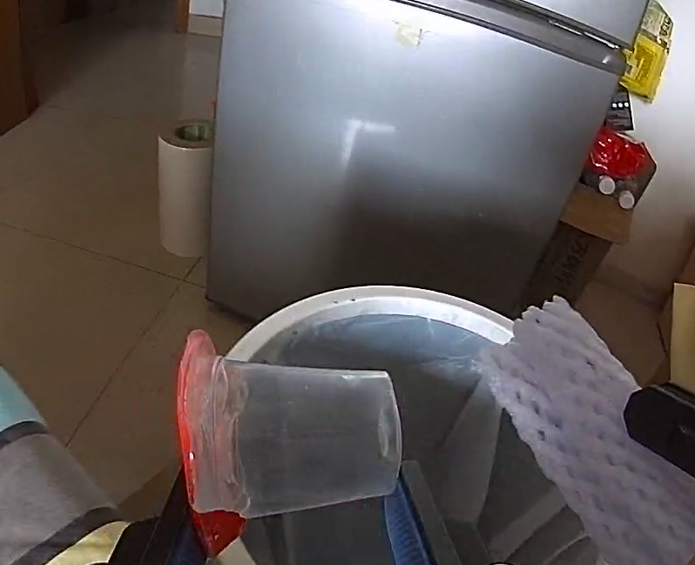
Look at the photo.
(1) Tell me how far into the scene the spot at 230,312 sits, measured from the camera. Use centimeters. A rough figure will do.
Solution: 95 centimeters
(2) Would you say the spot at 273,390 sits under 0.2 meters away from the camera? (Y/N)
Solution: Y
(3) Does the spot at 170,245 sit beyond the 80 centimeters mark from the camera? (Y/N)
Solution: Y
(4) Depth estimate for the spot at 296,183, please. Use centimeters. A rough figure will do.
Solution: 72 centimeters
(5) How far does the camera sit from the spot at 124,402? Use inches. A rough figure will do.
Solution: 30 inches
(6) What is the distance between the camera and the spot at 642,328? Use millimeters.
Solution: 1186 millimeters
